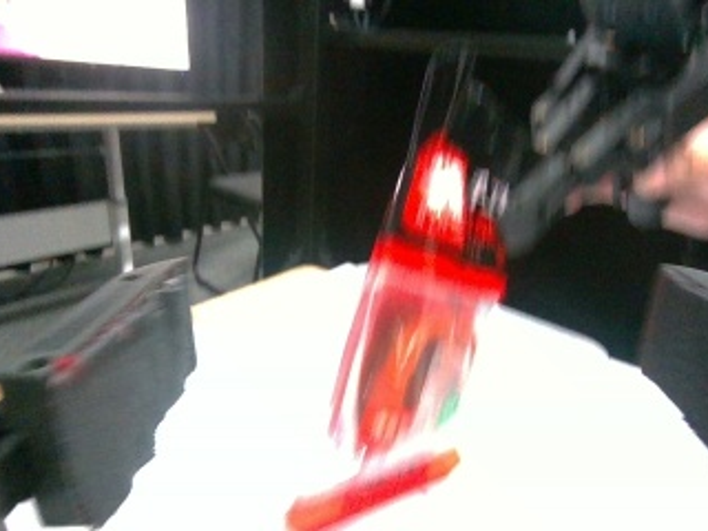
range to point column 295, row 56: 4.9 feet.
estimated depth of the packet at column 425, row 321: 0.6 feet.
camera distance difference point column 109, row 213 vs point column 21, row 29: 1.2 feet.
range offset point column 304, row 113 behind point column 113, row 476: 4.6 feet.
